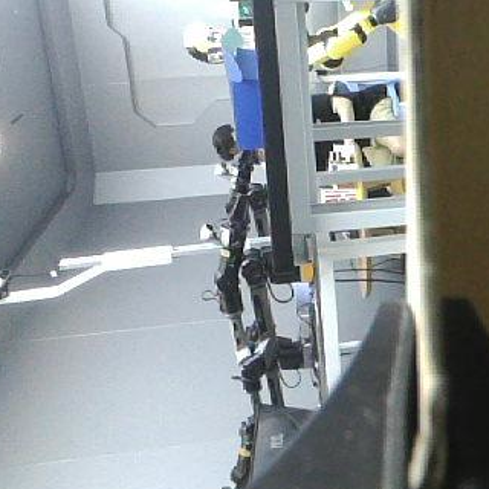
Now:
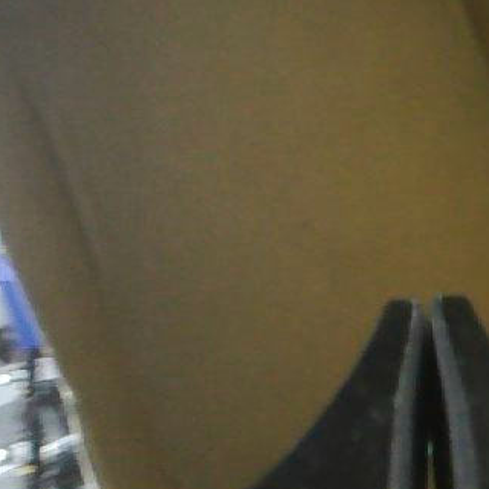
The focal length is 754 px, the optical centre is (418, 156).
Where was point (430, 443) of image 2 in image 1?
on the gripper
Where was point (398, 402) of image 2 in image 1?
on the gripper
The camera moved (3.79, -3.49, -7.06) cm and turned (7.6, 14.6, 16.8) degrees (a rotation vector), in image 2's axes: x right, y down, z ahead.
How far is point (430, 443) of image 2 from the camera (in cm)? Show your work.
Match in image 1: it moves with the camera, so can't triangulate
Depth by eye ≈ 10.6 cm
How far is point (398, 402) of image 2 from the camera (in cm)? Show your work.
Match in image 1: it moves with the camera, so can't triangulate
Depth by eye ≈ 8.6 cm
